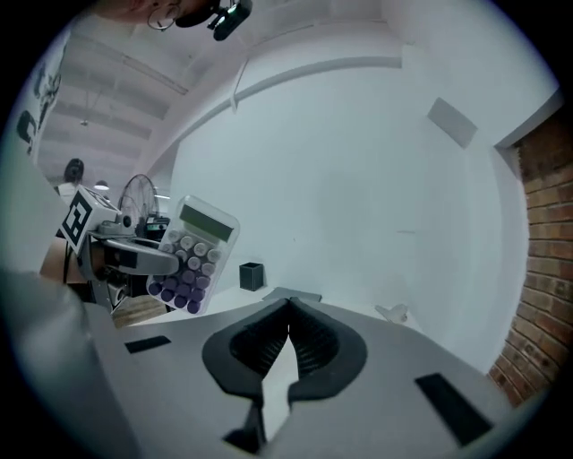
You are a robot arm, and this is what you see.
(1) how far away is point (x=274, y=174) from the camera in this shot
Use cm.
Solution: 75.6 centimeters
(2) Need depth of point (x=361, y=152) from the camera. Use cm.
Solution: 56.6 centimeters
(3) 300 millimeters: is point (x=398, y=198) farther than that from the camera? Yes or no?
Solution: yes
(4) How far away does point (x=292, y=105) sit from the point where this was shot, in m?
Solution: 0.730 meters
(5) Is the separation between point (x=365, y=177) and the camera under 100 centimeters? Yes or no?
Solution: yes
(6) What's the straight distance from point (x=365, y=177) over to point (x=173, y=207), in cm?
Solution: 189.8 centimeters
